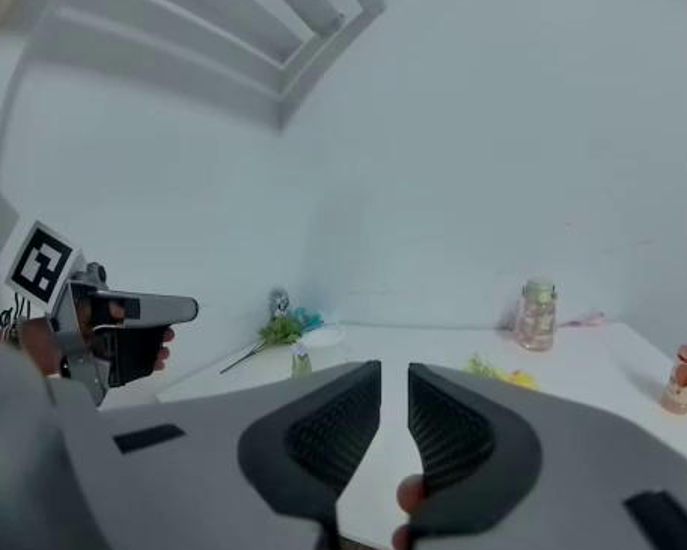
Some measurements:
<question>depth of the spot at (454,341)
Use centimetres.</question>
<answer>60.3</answer>
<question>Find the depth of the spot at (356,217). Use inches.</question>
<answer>30.9</answer>
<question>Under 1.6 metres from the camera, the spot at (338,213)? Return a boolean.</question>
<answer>True</answer>
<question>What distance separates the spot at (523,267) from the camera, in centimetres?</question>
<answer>52.9</answer>
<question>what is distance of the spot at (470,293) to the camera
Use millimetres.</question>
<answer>629</answer>
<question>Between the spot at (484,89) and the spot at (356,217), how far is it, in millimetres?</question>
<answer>600</answer>
